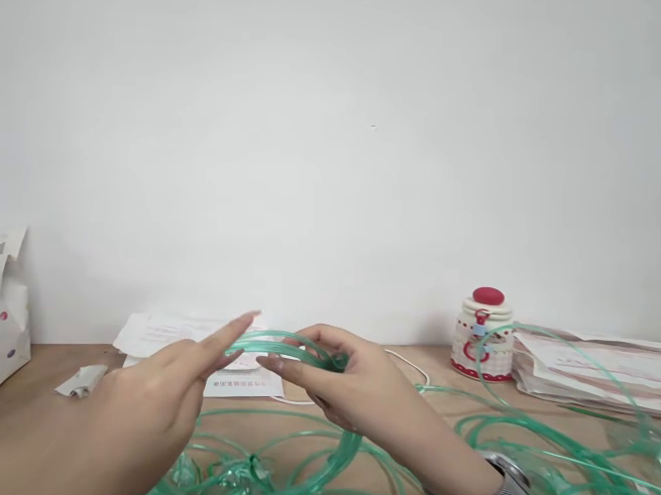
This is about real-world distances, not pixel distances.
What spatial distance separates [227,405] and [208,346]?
0.340m

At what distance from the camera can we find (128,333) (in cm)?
46.2

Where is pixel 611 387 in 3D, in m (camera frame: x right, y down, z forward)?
(0.349, 0.237, 0.576)

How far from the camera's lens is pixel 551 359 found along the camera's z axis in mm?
597

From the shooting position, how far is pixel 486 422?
1.679 feet

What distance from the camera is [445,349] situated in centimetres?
72.7

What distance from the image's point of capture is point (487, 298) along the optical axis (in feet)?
1.965

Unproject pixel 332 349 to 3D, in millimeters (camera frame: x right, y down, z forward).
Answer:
(-3, 96, 250)

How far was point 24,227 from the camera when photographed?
0.442 m

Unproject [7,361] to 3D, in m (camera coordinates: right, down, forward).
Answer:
(-0.494, 0.240, 0.398)

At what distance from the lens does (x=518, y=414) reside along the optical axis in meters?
0.542

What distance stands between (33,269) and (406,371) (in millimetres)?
700

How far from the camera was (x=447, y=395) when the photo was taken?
22.28 inches

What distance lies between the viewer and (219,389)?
1.530 feet
